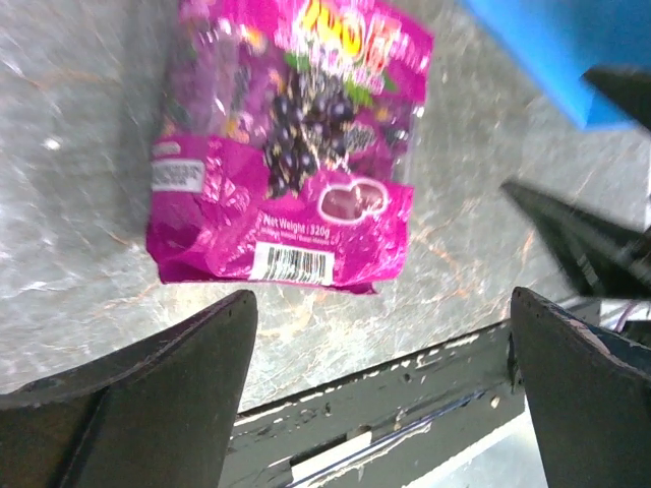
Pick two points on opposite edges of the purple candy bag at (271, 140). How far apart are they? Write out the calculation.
Physical span: about 13.1 cm
Edge pixels: (161, 134), (407, 149)
Apparent span = sqrt((407 - 161)^2 + (149 - 134)^2) = 246 px
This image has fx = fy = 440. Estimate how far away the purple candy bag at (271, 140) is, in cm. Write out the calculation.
Distance from the camera = focal length * physical span / apparent span = 440 * 13.1 / 246 = 23.4 cm
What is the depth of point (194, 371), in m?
0.101
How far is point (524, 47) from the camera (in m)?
0.403
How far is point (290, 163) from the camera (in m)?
0.221
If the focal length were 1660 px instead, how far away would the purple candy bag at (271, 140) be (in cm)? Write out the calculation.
Distance from the camera = focal length * physical span / apparent span = 1660 * 13.1 / 246 = 88.4 cm
